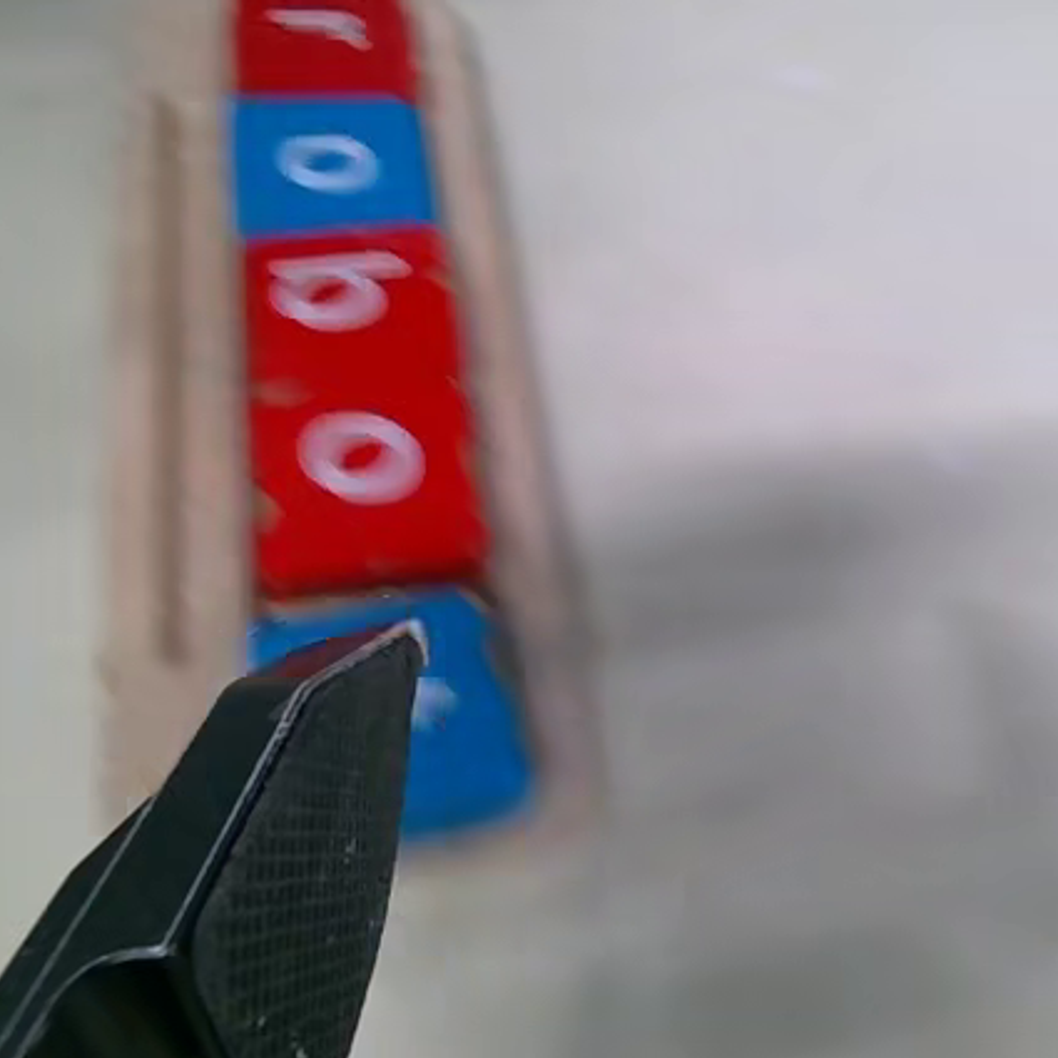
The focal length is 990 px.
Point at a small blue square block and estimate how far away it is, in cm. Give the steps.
Location: (317, 163)
Endpoints: (234, 169), (425, 155)
Span in pixels = √((425 − 234)² + (169 − 155)²) = 192 px
Actual span ≈ 3.1 cm
Depth = focal length × actual span / span in pixels = 990 × 3.1 / 192 = 16.0 cm
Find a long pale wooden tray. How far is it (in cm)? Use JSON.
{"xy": [177, 441], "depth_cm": 14.2}
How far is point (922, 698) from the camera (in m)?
0.143
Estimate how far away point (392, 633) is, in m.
0.097
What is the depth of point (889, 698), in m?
0.143
